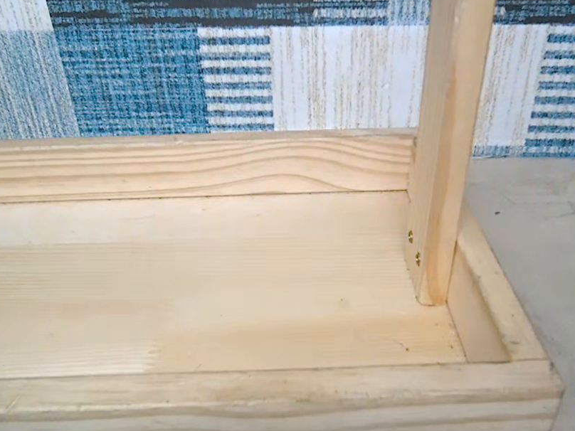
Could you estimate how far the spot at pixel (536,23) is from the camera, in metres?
In camera coordinates, the spot at pixel (536,23) has a depth of 0.428 m.
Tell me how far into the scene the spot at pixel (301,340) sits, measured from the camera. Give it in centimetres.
From where the picture was taken, the spot at pixel (301,340) is about 27.6 cm away.
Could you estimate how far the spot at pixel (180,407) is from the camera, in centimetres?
The camera sees the spot at pixel (180,407) at a depth of 19.0 cm.
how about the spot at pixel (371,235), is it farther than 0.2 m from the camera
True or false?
True
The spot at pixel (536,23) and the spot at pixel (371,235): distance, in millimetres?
In the real scene, the spot at pixel (536,23) and the spot at pixel (371,235) are separated by 252 mm, point to point.
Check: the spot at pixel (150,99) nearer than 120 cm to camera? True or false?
True
